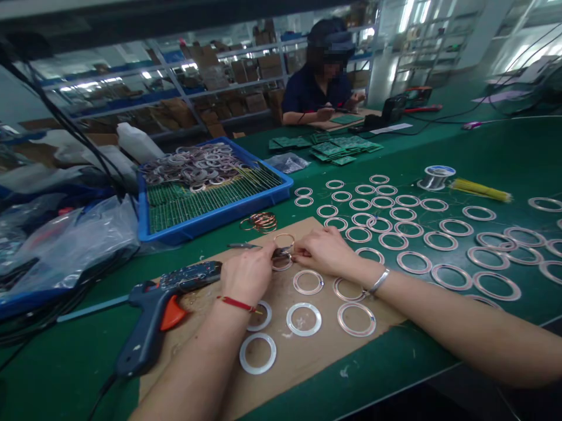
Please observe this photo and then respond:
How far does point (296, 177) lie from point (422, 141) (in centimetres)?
49.7

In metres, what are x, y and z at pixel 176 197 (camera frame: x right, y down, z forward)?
(-0.287, -0.049, 0.513)

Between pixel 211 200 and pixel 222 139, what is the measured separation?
0.481 m

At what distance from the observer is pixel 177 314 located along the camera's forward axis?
0.305 m

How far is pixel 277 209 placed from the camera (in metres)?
0.486

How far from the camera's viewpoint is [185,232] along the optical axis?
41.7cm

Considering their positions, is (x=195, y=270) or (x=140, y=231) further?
(x=140, y=231)

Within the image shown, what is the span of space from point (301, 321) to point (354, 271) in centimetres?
13.0

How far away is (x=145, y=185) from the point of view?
60.1 cm

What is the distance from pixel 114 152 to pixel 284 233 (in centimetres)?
72.7

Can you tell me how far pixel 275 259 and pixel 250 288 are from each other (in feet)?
0.388

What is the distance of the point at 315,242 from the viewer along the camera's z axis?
0.295 meters

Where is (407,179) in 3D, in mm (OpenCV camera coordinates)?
(346, -114, 484)

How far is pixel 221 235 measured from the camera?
45.2 cm

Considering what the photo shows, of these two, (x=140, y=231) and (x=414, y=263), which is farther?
(x=140, y=231)

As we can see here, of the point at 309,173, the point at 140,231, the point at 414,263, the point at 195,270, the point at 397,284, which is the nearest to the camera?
the point at 397,284

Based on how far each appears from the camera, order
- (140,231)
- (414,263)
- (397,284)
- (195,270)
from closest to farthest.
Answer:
(397,284), (414,263), (195,270), (140,231)

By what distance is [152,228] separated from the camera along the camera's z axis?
16.54 inches

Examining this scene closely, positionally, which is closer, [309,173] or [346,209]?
[346,209]

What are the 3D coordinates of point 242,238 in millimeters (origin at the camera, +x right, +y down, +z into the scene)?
(-89, 87, 432)

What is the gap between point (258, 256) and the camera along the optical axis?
0.279 meters

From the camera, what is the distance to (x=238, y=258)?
278mm

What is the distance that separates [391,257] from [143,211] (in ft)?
1.913
